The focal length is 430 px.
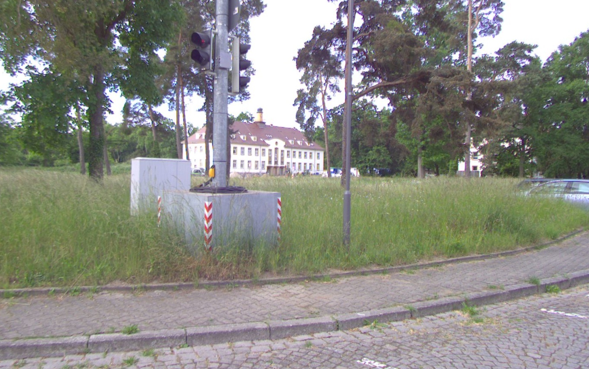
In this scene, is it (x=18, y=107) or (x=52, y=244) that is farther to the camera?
(x=18, y=107)

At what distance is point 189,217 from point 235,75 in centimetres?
234

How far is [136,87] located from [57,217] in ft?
45.0

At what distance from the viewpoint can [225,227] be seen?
225 inches

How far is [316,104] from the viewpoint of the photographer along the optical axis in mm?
74574

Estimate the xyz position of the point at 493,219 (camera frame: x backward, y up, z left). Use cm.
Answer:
(-942, -68, -409)

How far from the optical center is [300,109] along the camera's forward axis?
7051 cm

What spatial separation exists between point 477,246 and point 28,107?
1594 cm

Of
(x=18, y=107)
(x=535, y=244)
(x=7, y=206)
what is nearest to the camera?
(x=7, y=206)

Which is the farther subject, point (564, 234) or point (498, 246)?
point (564, 234)

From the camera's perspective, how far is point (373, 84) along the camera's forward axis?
20.5m

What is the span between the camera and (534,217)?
10.2 m

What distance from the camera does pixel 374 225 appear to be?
783 cm

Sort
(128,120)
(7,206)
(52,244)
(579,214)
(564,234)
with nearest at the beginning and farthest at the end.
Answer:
(52,244) < (7,206) < (564,234) < (579,214) < (128,120)

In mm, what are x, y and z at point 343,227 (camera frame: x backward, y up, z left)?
(-6929, -655, -753)

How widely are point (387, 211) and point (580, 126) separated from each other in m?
83.4

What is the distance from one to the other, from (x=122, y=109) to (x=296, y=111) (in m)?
27.9

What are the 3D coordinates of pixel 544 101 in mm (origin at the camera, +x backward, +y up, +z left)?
(-79821, 14047, -43566)

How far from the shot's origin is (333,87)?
7487 cm

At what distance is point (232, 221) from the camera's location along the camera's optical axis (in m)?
5.79

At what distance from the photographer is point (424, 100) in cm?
2093

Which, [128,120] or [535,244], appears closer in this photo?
[535,244]

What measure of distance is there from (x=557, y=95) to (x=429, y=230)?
73.0 metres
